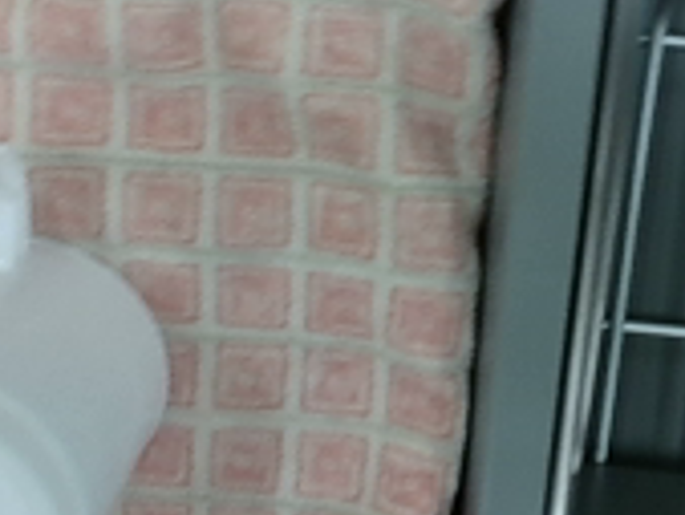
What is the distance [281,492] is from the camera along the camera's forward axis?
1.061 ft

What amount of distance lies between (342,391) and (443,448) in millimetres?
29

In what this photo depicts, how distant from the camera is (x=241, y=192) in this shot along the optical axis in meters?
0.30

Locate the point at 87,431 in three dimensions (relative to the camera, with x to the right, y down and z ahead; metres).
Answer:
(-0.052, 0.035, 0.259)

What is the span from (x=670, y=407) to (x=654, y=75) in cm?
10.5

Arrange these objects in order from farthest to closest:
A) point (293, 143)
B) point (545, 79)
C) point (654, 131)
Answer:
1. point (654, 131)
2. point (293, 143)
3. point (545, 79)

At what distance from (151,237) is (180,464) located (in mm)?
61

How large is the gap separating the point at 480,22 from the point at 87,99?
0.10 meters

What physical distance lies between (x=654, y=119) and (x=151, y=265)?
148mm

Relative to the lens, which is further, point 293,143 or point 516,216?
point 293,143

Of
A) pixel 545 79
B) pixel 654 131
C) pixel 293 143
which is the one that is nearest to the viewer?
pixel 545 79

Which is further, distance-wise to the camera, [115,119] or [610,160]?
[115,119]

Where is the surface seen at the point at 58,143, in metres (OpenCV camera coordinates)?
(-0.067, -0.027, 0.298)

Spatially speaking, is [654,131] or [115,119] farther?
[654,131]

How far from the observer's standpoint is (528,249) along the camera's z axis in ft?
0.90

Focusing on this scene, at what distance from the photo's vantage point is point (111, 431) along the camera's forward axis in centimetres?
27.2

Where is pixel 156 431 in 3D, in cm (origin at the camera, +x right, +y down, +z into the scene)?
(-4.7, 4.4, 32.1)

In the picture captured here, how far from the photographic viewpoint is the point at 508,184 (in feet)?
0.90

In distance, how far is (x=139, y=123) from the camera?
0.983 ft

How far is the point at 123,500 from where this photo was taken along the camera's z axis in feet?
1.07

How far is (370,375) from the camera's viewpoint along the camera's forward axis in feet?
1.02

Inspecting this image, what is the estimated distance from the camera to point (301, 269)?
0.30m

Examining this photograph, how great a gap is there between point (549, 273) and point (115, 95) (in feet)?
0.37
